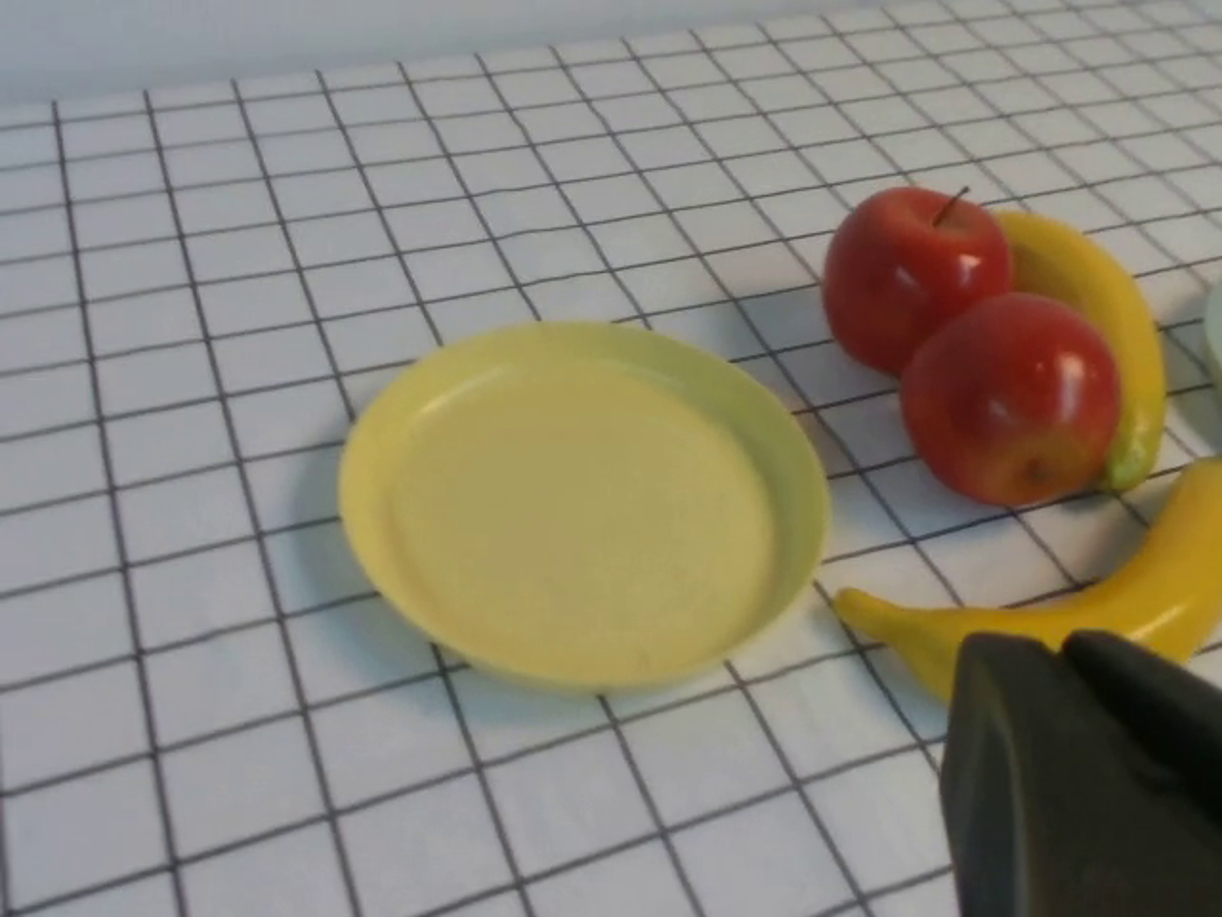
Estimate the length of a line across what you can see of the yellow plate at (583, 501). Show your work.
True size: about 18.5 cm
Edges: (340, 506), (829, 506)
Size in the image = 829 - 340 = 489 px
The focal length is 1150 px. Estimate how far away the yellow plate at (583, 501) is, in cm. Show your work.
Distance = focal length * true size / size in the image = 1150 * 18.5 / 489 = 43.5 cm
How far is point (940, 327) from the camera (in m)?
0.47
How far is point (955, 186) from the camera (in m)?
0.63
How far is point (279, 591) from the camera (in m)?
0.43
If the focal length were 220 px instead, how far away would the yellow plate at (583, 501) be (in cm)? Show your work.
Distance = focal length * true size / size in the image = 220 * 18.5 / 489 = 8.3 cm
